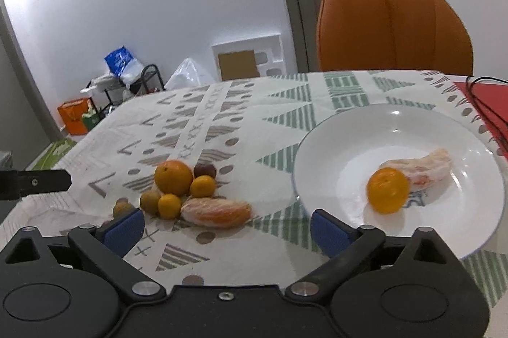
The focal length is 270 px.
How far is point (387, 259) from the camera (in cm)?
7.5
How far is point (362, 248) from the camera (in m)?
0.073
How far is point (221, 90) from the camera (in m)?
0.514
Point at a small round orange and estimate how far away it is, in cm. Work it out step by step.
Position in the image: (203, 187)
Endpoints: (190, 186), (215, 186)
Size in pixels = 215 - 190 = 25 px
True size ≈ 2.7 cm
Depth = focal length · true size / size in pixels = 270 · 2.7 / 25 = 29.2 cm
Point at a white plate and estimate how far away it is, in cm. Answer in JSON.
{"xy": [340, 154], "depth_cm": 26.5}
